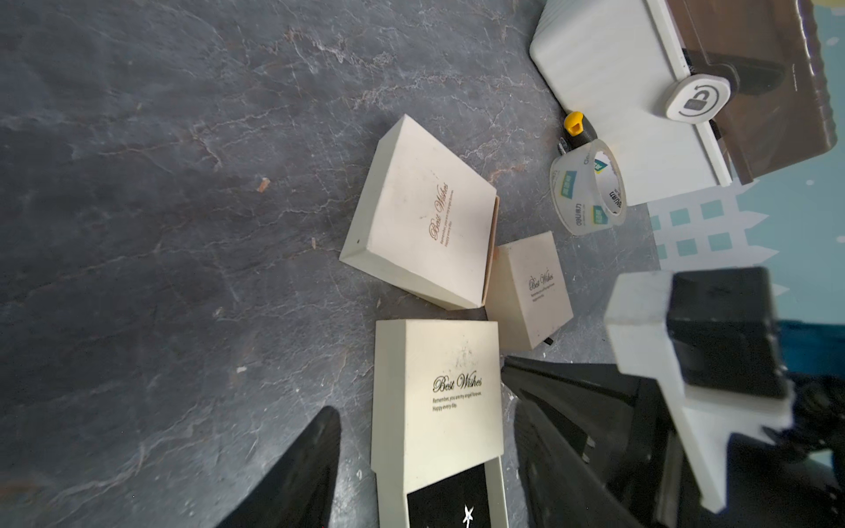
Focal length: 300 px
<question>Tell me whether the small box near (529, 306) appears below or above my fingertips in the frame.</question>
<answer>above</answer>
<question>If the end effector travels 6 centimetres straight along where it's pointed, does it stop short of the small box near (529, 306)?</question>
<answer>yes</answer>
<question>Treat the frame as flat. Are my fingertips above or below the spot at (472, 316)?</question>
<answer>below</answer>
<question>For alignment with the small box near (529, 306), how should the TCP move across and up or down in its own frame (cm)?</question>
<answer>right: 8.2 centimetres / down: 5.1 centimetres</answer>
